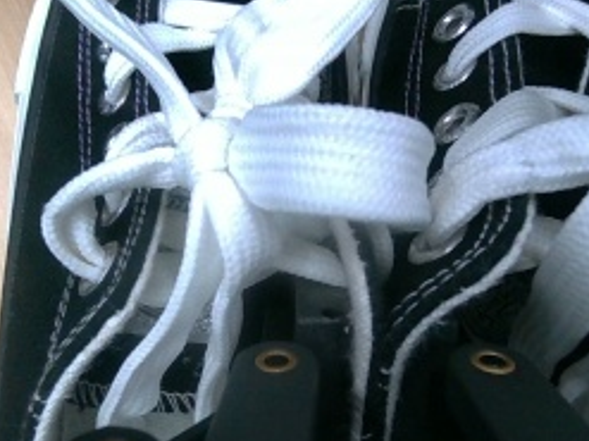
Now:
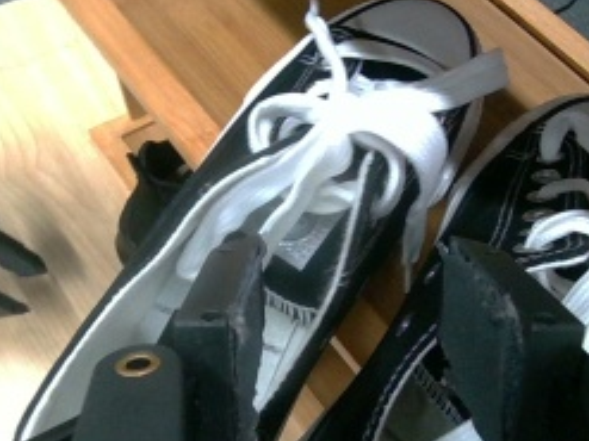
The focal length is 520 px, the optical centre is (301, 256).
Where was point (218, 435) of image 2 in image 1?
on the gripper
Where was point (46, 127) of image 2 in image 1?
out of view
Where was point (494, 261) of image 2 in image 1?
on the gripper
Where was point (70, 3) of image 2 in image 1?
out of view
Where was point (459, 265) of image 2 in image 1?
on the gripper
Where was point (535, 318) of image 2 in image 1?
on the gripper
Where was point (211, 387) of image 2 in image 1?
on the gripper
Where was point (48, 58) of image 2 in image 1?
out of view
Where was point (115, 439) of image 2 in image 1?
on the gripper
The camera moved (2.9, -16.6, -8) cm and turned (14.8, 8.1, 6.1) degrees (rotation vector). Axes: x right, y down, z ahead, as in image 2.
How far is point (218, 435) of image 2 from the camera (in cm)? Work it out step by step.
Match in image 1: it moves with the camera, so can't triangulate
Estimated depth ≈ 7.6 cm
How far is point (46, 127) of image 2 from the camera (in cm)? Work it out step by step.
Match in image 1: out of view, so can't triangulate
Estimated depth ≈ 45.4 cm
